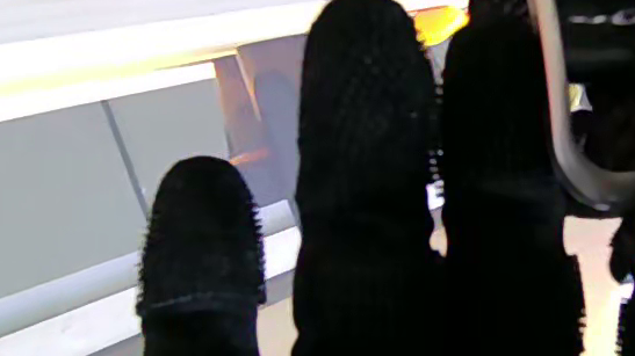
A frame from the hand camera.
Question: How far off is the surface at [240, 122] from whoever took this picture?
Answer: The depth is 43.1 centimeters.

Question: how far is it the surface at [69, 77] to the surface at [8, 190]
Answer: Straight line: 6.8 centimeters.

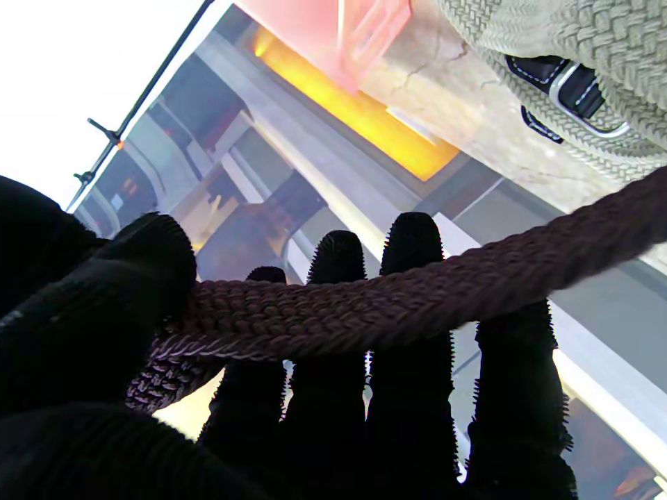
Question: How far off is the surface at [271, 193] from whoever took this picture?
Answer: The depth is 66.6 centimeters.

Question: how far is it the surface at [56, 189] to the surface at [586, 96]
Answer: Straight line: 120.6 centimeters.

